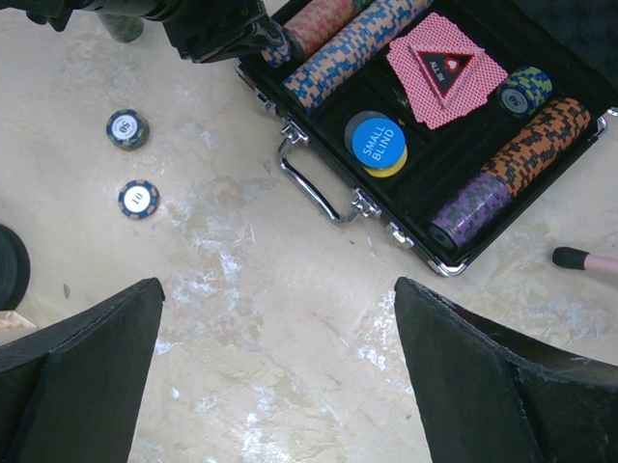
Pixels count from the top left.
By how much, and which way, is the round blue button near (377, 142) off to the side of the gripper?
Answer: right by 0.094m
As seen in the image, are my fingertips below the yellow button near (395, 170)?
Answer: yes
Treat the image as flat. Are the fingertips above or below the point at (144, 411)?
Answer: above
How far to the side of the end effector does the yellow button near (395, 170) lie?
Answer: right by 0.113m
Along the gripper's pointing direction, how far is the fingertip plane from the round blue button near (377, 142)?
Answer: roughly 0.255m
